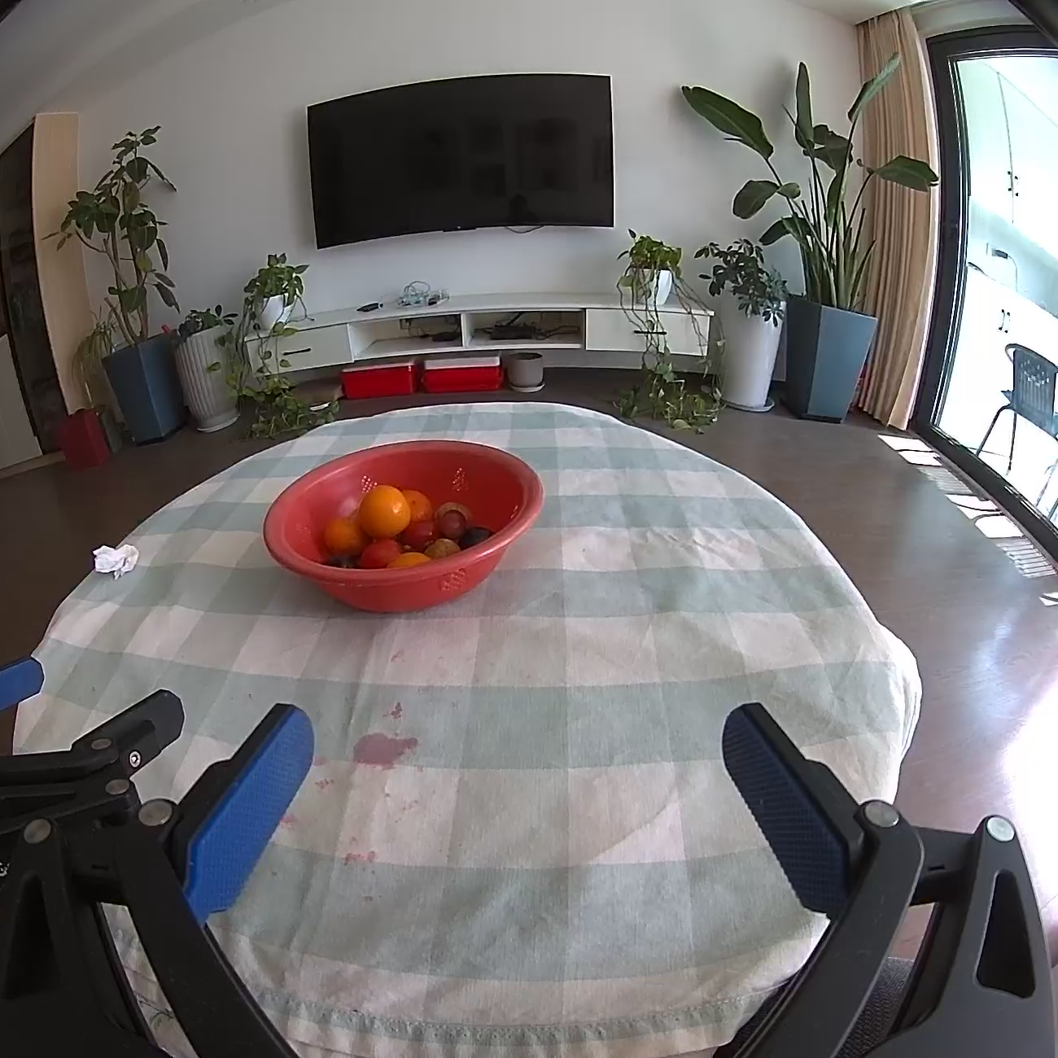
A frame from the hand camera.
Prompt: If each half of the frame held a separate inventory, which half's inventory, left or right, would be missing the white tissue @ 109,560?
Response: Right.

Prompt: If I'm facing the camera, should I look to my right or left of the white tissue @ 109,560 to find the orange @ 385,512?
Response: Left.

